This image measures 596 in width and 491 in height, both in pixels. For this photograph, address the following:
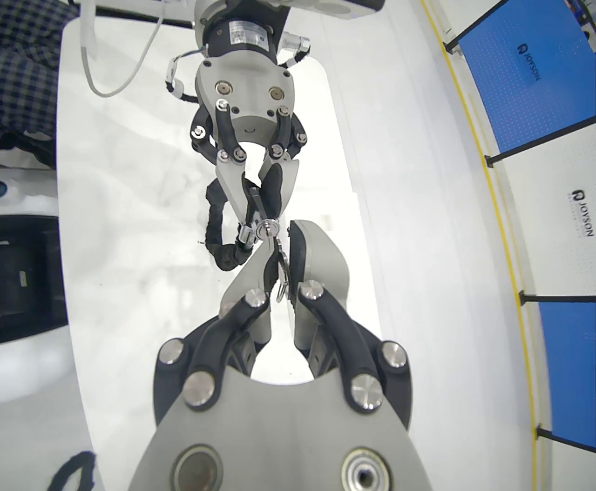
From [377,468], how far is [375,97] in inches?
79.61

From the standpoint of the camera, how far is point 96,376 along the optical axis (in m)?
0.319

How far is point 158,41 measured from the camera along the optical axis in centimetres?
43.4

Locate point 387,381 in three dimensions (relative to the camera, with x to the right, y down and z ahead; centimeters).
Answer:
(2.8, 4.4, 6.4)

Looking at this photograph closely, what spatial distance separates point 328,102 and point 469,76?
9.536ft

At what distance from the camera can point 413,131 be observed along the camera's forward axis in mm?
1759

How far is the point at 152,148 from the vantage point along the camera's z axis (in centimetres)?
40.2

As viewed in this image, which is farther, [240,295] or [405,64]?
[405,64]

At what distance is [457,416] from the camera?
1.425 metres

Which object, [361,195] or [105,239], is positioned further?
[361,195]

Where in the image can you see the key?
[281, 255]

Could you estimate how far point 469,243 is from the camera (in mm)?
1830

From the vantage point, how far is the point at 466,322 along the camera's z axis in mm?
1630

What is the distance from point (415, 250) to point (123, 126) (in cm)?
165.9

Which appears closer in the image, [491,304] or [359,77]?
[359,77]

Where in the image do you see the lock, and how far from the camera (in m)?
(268, 228), 0.161 m

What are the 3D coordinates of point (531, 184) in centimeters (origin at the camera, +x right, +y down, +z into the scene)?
(243.7, -52.4, 206.9)

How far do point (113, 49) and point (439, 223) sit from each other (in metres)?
2.008

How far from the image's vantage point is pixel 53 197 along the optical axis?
1.688 ft
